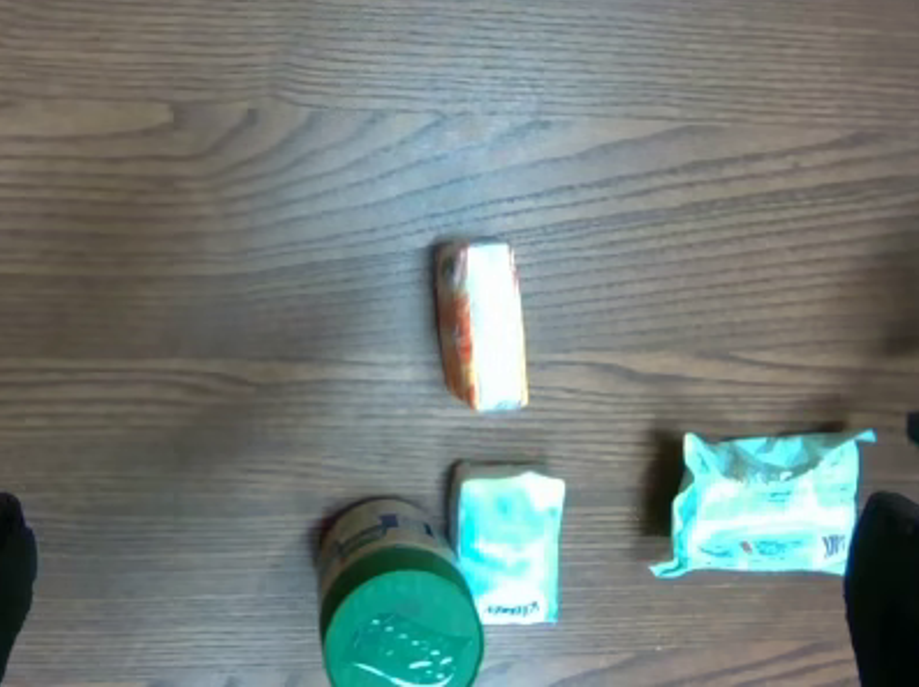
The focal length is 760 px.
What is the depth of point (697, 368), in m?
0.399
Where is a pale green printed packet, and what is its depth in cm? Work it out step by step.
Location: (769, 493)
Edge pixels: (761, 437), (763, 569)
Size in the image = √((763 - 761)² + (569 - 437)²) = 132 px
True size ≈ 6.6 cm
Depth = focal length · true size / size in the image = 760 · 6.6 / 132 = 38.0 cm
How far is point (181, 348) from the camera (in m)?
0.365
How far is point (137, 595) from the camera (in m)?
0.368
